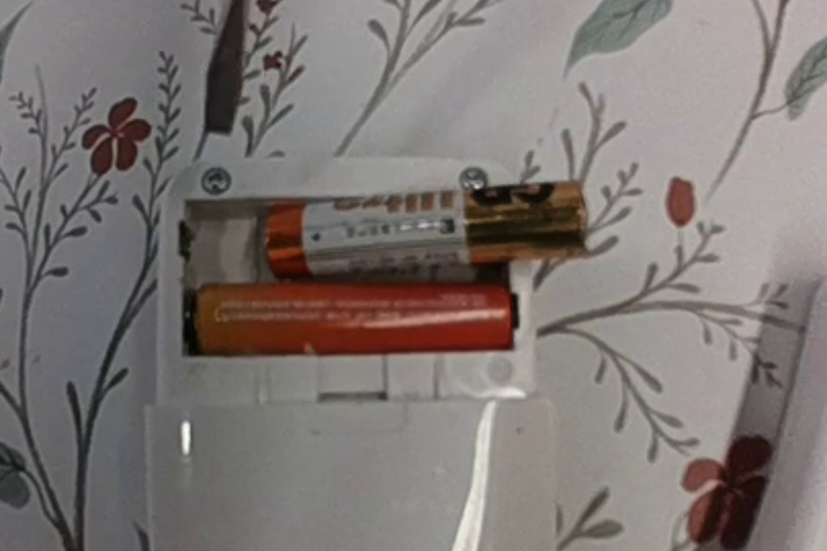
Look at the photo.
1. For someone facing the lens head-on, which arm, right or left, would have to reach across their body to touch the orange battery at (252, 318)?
left
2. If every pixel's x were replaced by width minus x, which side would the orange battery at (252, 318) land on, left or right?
right
